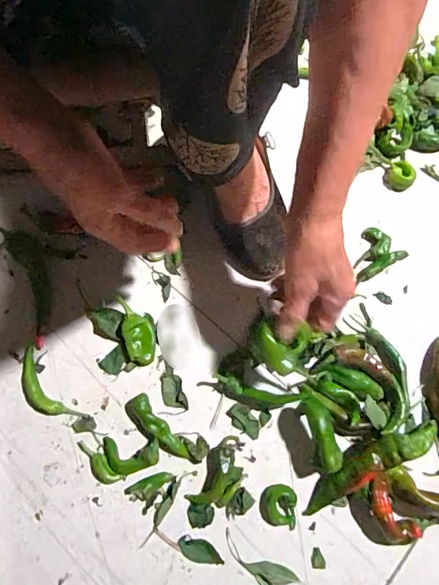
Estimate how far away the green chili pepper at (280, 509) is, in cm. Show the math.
Edge pixels: (278, 484), (277, 526)
Physical size: about 4.5 cm
Apparent size = sqrt((278 - 277)^2 + (526 - 484)^2) = 42 px
Focal length: about 410 px
Distance from the camera = focal length * physical size / apparent size = 410 * 4.5 / 42 = 43.9 cm
